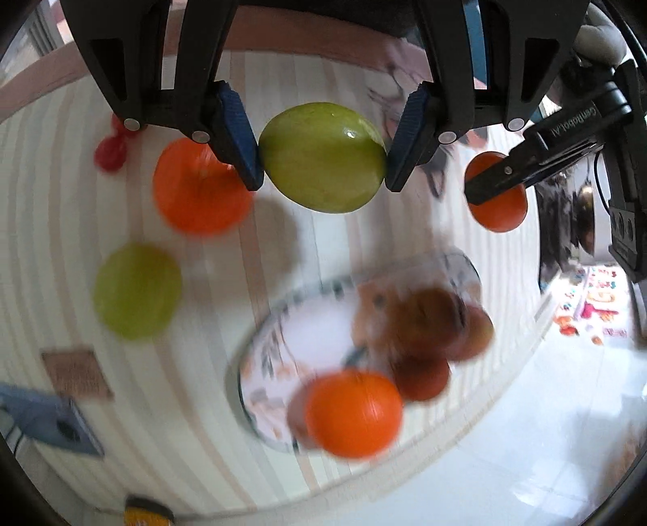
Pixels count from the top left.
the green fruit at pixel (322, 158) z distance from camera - 9.1 cm
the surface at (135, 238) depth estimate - 13.3 cm
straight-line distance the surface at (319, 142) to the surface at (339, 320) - 14.1 cm
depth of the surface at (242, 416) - 16.6 cm
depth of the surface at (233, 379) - 16.4 cm
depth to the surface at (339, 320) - 19.3 cm
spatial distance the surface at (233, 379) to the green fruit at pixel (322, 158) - 16.6 cm
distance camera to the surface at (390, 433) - 13.3 cm
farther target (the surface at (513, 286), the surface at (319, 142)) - The surface at (513, 286)
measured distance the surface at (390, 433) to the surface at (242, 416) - 11.8 cm
